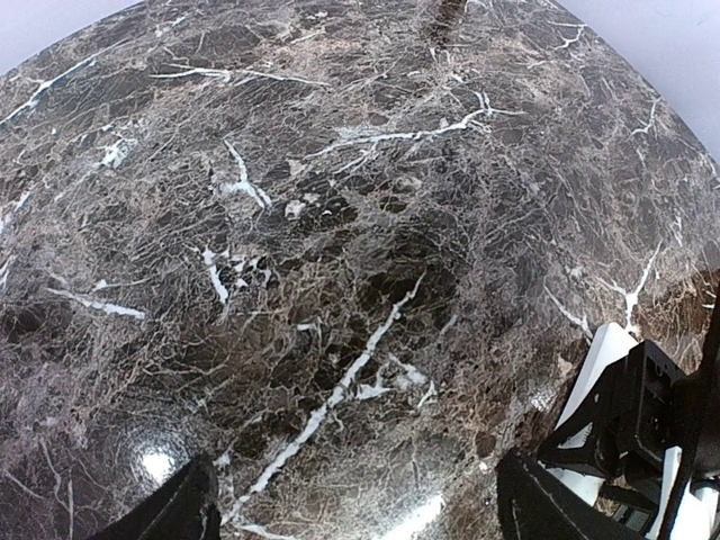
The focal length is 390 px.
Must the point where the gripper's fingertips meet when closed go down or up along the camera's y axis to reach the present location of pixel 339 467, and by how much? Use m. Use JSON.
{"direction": "down", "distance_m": 0.059}

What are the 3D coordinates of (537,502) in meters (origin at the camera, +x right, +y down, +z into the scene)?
(0.041, 0.051, 0.068)

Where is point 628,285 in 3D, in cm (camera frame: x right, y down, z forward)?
(24.5, 1.2, 27.9)

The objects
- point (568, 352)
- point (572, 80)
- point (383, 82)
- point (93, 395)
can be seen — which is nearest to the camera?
point (93, 395)

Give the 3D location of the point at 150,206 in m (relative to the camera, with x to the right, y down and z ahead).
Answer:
(-0.143, -0.046, 0.247)

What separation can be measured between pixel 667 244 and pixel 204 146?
1.477ft

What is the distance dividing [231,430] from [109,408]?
79 millimetres

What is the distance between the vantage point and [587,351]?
251 mm

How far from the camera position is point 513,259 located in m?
0.270

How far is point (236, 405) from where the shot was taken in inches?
8.22

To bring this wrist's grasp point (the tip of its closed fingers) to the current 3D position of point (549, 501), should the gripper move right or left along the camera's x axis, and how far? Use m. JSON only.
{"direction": "right", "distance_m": 0.039}

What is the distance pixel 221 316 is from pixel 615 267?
1.049 ft

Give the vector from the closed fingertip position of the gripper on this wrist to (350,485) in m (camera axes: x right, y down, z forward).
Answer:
(-0.002, 0.069, 0.107)

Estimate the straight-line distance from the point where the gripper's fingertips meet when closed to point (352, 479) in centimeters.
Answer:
12.8

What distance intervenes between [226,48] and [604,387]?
1.333ft

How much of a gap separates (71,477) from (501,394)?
0.283 meters

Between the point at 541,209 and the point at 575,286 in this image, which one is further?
the point at 541,209

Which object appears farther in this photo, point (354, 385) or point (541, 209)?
point (541, 209)

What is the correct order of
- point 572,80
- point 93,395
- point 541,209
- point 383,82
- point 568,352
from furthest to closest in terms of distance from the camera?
point 572,80
point 383,82
point 541,209
point 568,352
point 93,395

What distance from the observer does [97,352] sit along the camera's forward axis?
20.6 cm

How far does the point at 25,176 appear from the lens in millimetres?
243

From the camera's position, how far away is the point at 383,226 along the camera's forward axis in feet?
0.870

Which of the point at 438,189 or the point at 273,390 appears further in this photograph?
the point at 438,189

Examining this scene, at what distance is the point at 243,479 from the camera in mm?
193

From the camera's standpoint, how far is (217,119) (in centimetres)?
28.3

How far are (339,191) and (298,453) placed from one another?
176 mm

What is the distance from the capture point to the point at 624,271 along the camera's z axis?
28.4 cm
